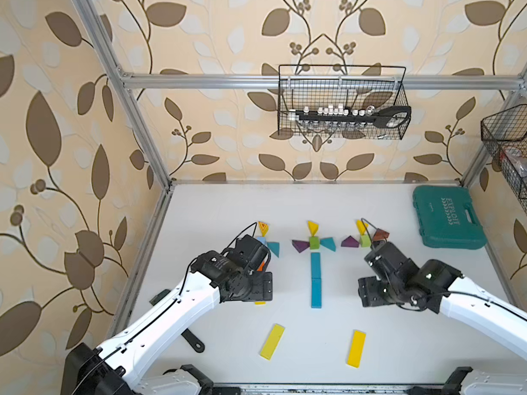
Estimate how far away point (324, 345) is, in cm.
84.8
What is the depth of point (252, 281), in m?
0.721
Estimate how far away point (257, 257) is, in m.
0.637
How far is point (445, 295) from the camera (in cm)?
51.4
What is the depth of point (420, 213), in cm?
109.1
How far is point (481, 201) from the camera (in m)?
1.181
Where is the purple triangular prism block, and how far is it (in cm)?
(300, 246), 103.4 cm
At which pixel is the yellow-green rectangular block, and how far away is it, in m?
(273, 339), 0.858 m
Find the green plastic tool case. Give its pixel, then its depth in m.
(447, 217), 1.057 m
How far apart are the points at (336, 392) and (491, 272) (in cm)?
61.8
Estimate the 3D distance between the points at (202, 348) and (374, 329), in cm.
46.8
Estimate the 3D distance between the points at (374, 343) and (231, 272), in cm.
50.8
